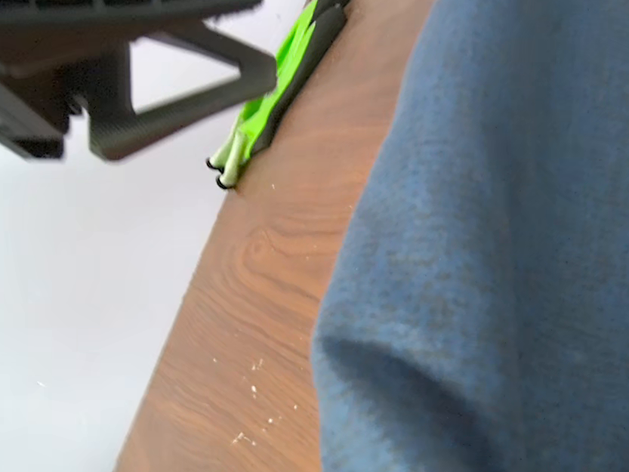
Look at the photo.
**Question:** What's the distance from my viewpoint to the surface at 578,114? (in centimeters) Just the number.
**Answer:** 13.2

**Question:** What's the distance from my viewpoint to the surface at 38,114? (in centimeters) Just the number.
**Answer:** 21.1

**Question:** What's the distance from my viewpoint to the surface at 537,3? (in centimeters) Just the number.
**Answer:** 13.7

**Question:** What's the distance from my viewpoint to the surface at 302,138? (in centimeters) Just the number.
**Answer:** 48.3

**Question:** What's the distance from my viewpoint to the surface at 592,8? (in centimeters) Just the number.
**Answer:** 14.3

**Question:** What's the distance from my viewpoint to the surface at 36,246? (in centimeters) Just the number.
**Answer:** 65.5

